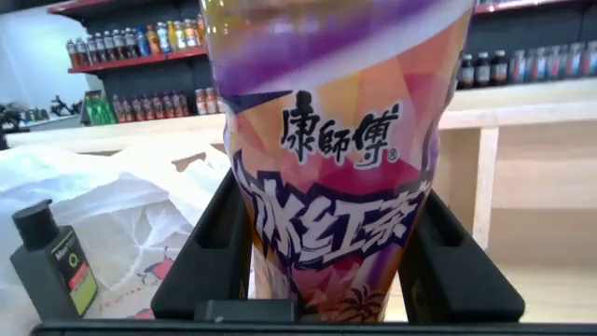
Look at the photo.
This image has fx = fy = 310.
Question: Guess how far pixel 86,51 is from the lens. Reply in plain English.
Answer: In camera coordinates, pixel 86,51 has a depth of 1886 millimeters.

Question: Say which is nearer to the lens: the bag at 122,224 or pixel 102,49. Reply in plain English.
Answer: Looking at the bag at 122,224 and pixel 102,49, what sits nearer the lens is the bag at 122,224.

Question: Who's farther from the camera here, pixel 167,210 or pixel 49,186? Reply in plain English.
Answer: Checking pixel 167,210 against pixel 49,186, the farther from the camera turns out to be pixel 167,210.

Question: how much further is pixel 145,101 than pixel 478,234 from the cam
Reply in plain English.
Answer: The distance from the camera to pixel 145,101 exceeds that to pixel 478,234 by 1578 millimeters.

